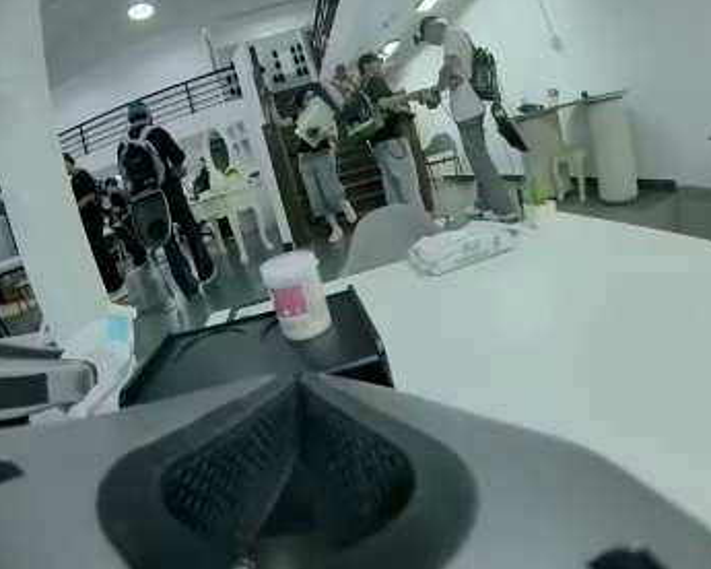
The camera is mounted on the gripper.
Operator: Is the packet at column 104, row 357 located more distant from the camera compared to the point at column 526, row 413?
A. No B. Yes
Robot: A. No
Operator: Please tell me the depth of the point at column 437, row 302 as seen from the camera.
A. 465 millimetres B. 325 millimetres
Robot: A. 465 millimetres
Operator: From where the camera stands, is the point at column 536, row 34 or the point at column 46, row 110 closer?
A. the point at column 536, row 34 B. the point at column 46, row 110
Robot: B. the point at column 46, row 110
